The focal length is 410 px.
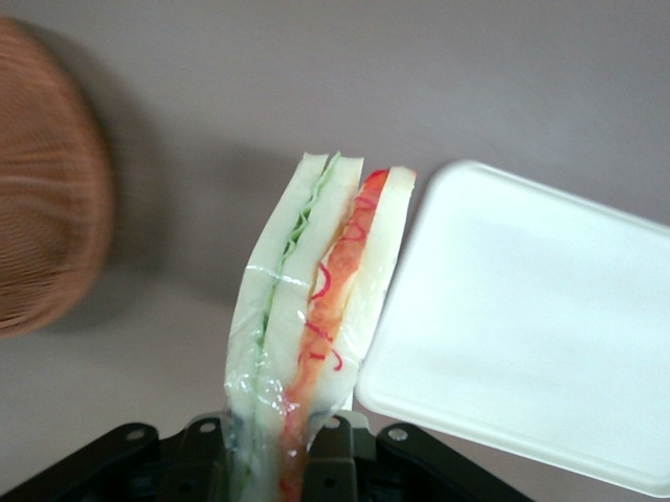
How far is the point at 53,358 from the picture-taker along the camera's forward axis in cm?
43.7

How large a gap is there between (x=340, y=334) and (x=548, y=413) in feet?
1.283

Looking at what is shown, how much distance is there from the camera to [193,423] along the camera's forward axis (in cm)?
11.6

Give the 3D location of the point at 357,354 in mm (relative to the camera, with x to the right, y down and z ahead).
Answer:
(6, 30, 125)

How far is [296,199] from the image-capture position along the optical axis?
5.77 inches

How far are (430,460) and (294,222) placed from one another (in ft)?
0.273

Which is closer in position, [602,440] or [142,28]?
[142,28]

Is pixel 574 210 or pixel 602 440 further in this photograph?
pixel 602 440

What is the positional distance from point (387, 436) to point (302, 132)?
11.60 inches

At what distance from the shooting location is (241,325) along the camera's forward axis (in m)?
0.125

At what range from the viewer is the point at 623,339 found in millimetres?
389

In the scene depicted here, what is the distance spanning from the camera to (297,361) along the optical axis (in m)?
0.118

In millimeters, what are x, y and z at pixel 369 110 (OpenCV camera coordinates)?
(27, -125, 347)

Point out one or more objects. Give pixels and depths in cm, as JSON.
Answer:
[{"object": "cream tray", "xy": [523, 335], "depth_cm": 39.5}, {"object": "wrapped sandwich", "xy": [319, 314], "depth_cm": 12.3}]

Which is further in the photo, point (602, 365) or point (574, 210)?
point (602, 365)

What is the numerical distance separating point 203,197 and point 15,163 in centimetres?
16.8

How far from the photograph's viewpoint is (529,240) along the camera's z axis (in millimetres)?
368

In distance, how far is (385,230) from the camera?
5.54 inches
